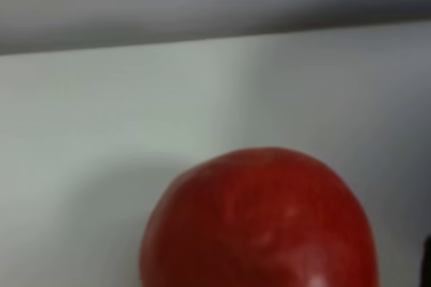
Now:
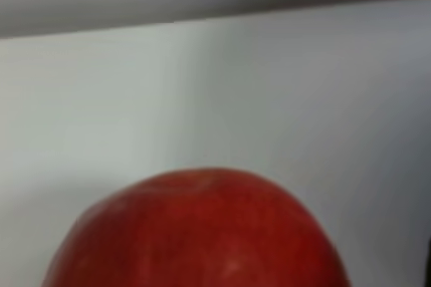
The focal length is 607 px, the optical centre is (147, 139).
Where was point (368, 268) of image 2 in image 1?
[383, 232]
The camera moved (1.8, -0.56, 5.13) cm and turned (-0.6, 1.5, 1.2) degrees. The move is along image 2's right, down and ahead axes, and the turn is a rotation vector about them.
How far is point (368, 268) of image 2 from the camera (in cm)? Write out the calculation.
Match in image 1: (383, 232)
Lens distortion: small
With the camera's turn undone = (383, 232) rotated by (0.6, -1.5, -1.2) degrees = (366, 220)
Parallax in y = 220 - 268 = -48 px
Pixels from centre = 220 - 139 = 81 px
Depth = (focal length × move down - pixels from centre × move ahead) / parallax = (607 × (-0.56) - 81 × 5.13) / (-48) = (-339.92 - 415.53) / (-48) = -755.45 / (-48) = 15.7 cm
